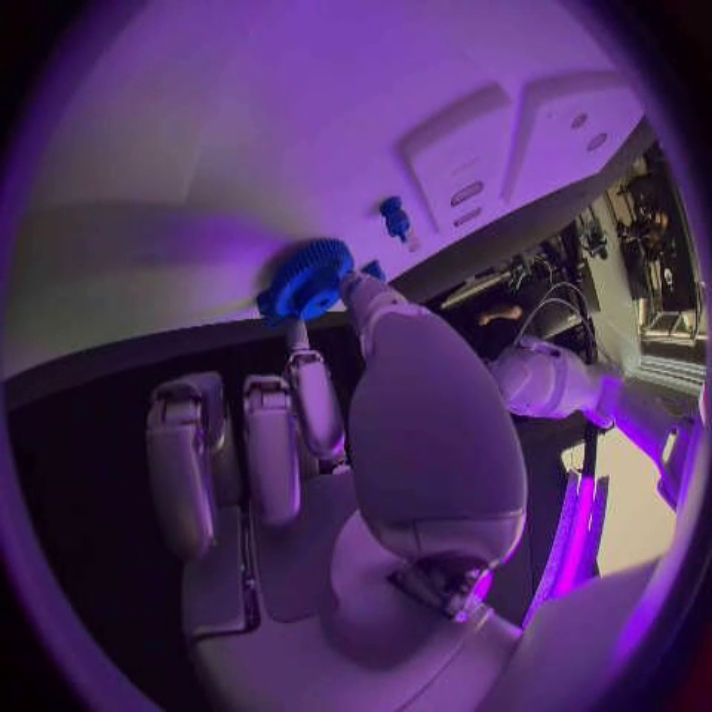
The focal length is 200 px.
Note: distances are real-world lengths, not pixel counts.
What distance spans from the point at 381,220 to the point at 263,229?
0.076m

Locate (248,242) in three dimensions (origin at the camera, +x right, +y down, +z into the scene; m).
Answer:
(-0.051, -0.046, 0.087)

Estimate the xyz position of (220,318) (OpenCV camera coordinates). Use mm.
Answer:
(-108, -26, 144)

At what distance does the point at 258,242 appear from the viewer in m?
0.091

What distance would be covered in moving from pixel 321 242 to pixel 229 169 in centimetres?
7.0

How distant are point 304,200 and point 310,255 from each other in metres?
0.034

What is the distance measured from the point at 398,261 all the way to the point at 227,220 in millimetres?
172

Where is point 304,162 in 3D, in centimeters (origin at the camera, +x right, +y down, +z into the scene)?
(-1.7, -5.9, 6.1)

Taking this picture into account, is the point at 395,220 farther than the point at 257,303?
No

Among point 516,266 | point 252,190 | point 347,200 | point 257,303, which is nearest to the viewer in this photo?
point 252,190

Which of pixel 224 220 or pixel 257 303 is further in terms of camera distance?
pixel 257 303

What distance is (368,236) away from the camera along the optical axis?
133 millimetres

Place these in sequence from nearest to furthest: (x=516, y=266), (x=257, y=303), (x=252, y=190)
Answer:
(x=252, y=190), (x=257, y=303), (x=516, y=266)

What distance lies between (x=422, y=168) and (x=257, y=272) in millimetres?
104

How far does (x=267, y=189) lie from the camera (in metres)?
0.064

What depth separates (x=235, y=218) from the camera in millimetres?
69

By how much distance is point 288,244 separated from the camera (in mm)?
104

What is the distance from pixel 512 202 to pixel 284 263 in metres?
0.207

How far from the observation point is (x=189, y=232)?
2.37 inches

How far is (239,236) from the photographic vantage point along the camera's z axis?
8.0 centimetres

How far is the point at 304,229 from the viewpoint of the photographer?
0.098m

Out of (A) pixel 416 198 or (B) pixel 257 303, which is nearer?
(A) pixel 416 198

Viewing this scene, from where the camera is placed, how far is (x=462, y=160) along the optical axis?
73 millimetres
